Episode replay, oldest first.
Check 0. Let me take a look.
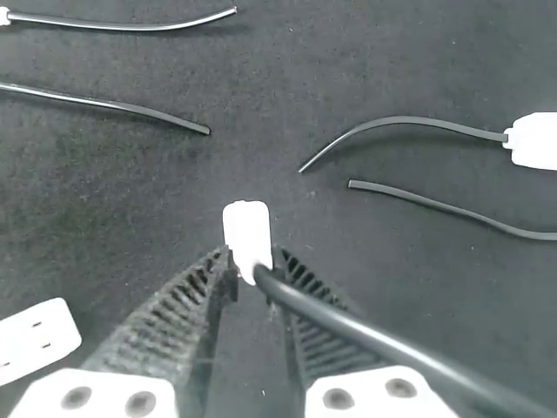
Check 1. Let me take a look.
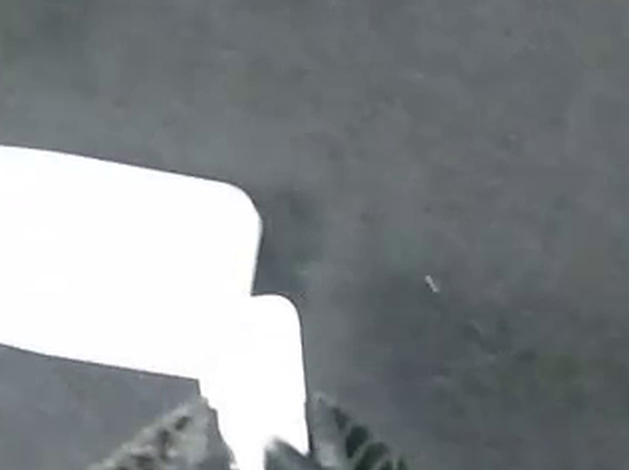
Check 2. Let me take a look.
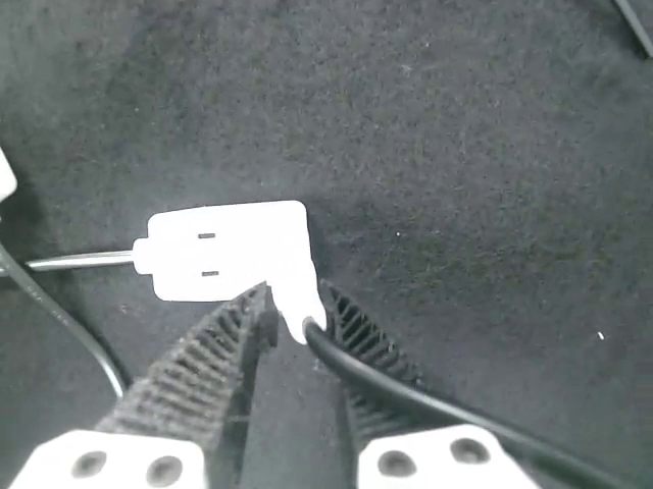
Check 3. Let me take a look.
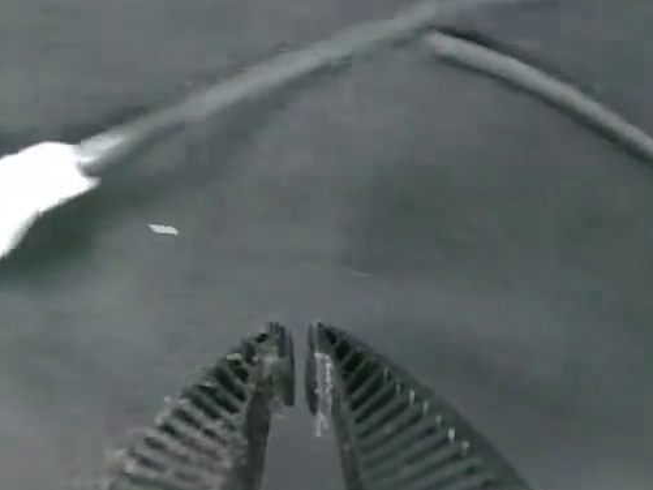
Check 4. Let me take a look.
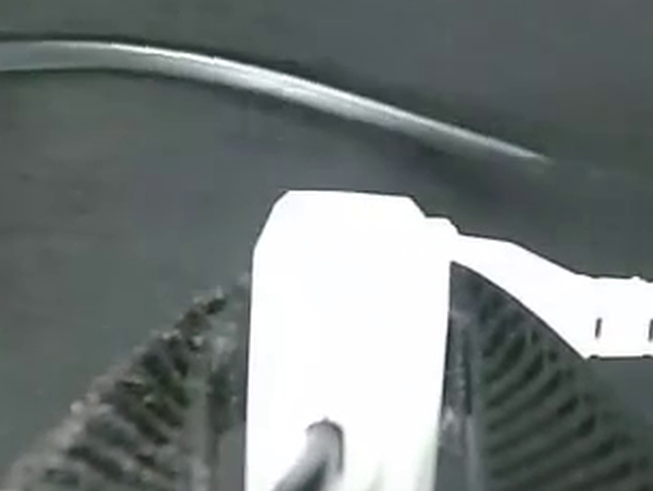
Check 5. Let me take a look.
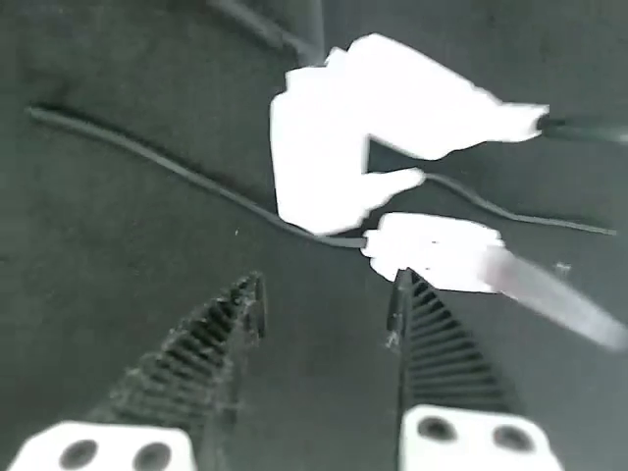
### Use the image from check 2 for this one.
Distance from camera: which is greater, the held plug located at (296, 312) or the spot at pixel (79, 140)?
The farther one is the spot at pixel (79, 140).

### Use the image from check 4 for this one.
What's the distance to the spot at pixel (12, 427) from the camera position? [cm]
The depth is 17.9cm.

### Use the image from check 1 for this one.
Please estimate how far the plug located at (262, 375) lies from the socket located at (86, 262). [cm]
Just about 3.3cm.

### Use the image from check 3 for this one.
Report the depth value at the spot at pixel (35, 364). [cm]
Somewhere near 15.1cm.

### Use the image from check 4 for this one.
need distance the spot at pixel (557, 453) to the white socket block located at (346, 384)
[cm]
About 2.9cm apart.

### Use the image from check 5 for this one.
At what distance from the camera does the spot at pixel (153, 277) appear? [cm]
About 17.5cm from the camera.

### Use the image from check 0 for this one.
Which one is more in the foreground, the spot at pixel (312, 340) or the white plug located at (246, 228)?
Looks like the spot at pixel (312, 340).

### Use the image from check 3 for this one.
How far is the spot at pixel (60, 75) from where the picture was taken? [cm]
The depth is 12.4cm.

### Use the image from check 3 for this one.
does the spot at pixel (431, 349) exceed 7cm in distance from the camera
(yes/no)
Yes.

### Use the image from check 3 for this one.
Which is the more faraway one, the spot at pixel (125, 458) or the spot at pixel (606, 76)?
The spot at pixel (606, 76), by depth.

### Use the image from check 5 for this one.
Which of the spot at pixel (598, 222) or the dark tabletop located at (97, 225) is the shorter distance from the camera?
Closer: the dark tabletop located at (97, 225)

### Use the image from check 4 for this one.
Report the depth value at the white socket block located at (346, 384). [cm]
That's 11.8cm.

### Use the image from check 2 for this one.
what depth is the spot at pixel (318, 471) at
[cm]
Estimated at 16.9cm.

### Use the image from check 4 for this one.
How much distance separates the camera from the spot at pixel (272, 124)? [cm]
Close to 16.9cm.

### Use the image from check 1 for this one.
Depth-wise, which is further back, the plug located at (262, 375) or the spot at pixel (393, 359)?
The spot at pixel (393, 359) lies farther out.

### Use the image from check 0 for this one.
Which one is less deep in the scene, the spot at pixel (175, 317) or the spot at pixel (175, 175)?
The nearer one is the spot at pixel (175, 317).

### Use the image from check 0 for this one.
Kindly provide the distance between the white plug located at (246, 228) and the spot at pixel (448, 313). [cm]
I'd say 16.2cm.

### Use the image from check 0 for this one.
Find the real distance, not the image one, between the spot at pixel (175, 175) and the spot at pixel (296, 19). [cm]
They're about 11.6cm apart.

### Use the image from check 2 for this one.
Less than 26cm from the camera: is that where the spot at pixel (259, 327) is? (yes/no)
Yes.

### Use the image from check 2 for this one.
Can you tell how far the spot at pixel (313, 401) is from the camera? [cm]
I'd say 16.6cm.

